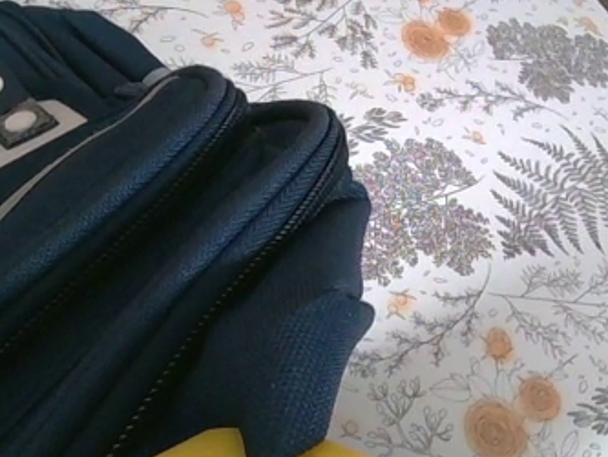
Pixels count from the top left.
> What distance separates pixel 422,293 from the camera?
454 millimetres
> Which is at a greater distance from the camera, pixel 6,90 or pixel 492,381?
pixel 492,381
> Quick one: pixel 73,42 or pixel 291,24, which is farther out from the camera?
pixel 291,24
> Please tell me the depth of pixel 555,245 as seen from the camera.
509 millimetres
> How much distance lies between pixel 73,42 and pixel 492,381, point to point?
311 millimetres
> Estimate the camera's range to pixel 415,63.
554 millimetres
> Work out how far pixel 422,293 is from pixel 291,24.
225 millimetres
> How far would I have to move to get from pixel 6,90 to pixel 415,63 in a straight line?
325 millimetres
